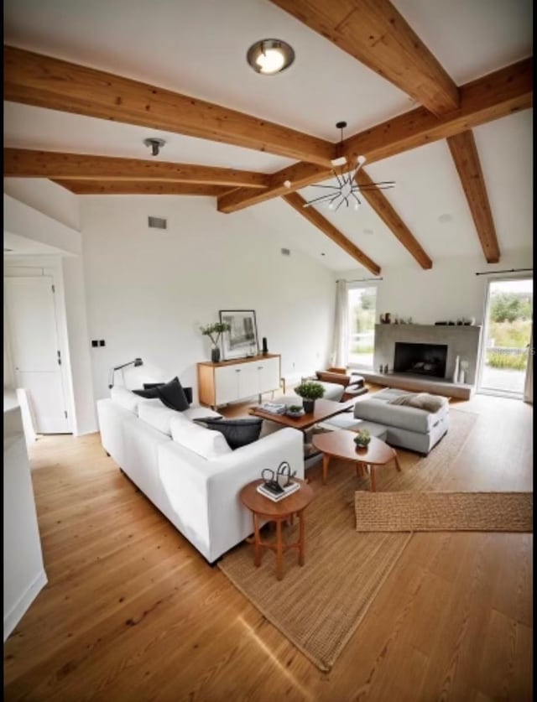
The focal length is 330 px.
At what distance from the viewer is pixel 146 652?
5.60ft

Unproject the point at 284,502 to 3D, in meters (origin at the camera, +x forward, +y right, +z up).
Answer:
(2.11, 0.10, -0.97)

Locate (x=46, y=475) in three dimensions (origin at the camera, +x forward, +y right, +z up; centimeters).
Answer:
(336, -226, -127)

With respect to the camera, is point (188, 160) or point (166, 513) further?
point (188, 160)

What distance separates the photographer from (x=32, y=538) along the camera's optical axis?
203 cm

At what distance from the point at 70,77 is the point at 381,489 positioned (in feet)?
12.5

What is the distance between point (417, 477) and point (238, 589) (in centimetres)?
206

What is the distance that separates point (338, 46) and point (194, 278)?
12.7 ft

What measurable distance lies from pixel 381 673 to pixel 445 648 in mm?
384

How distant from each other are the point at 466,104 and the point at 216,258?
3851mm

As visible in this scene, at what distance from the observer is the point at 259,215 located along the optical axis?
609cm

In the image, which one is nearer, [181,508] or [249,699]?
[249,699]

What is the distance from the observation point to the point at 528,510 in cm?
271

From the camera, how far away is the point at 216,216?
5543mm

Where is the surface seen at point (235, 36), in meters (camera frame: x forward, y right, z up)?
(1.82, -0.18, 1.74)

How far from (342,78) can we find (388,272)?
536 cm

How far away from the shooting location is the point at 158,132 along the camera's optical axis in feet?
9.19

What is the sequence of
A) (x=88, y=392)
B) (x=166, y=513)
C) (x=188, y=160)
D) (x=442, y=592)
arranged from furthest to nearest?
1. (x=88, y=392)
2. (x=188, y=160)
3. (x=166, y=513)
4. (x=442, y=592)

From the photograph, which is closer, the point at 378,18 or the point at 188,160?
the point at 378,18

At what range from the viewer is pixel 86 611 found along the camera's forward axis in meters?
1.93

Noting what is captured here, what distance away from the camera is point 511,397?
586cm

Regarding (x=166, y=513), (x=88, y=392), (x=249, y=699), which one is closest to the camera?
(x=249, y=699)

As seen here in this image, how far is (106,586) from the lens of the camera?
2.08m
